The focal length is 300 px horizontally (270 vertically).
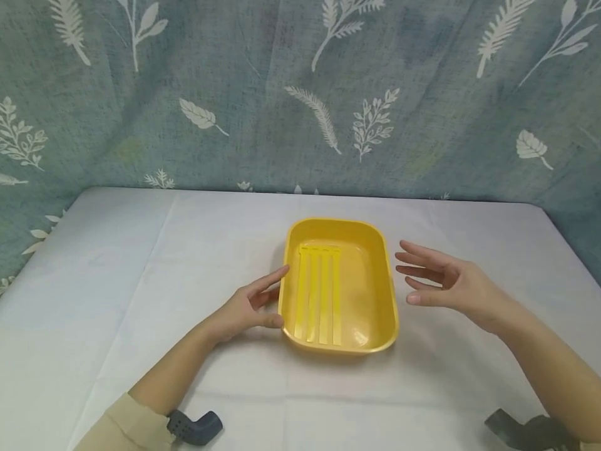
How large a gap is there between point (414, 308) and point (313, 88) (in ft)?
1.43

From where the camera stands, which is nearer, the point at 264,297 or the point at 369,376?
the point at 369,376

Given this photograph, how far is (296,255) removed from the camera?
0.55 metres

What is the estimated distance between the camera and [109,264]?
51.4 centimetres

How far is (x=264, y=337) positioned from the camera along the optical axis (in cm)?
45.0

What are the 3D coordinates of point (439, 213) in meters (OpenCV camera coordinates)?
(0.290, -0.028, 0.654)

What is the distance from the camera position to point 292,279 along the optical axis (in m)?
0.52

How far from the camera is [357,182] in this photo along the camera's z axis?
67.3 cm

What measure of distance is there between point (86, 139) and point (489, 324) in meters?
0.67

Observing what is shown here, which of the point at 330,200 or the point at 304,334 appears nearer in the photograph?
the point at 304,334

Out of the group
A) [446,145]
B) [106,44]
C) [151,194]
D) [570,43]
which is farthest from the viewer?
[151,194]

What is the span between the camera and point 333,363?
43.3cm

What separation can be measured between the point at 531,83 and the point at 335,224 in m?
0.39

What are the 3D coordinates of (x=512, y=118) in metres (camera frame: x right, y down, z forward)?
(0.369, -0.207, 0.553)

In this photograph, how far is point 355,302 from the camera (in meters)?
0.49

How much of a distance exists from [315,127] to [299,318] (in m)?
0.39

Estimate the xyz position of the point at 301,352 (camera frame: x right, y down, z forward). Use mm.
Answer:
(1, 205, 441)

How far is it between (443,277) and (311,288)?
0.20 meters

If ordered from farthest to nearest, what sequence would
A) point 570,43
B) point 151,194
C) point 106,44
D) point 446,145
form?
point 151,194, point 446,145, point 570,43, point 106,44

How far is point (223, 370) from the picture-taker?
0.42 metres

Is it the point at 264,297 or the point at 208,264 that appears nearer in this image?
the point at 264,297

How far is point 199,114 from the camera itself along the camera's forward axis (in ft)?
1.82

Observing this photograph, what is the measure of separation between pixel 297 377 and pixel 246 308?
127 mm
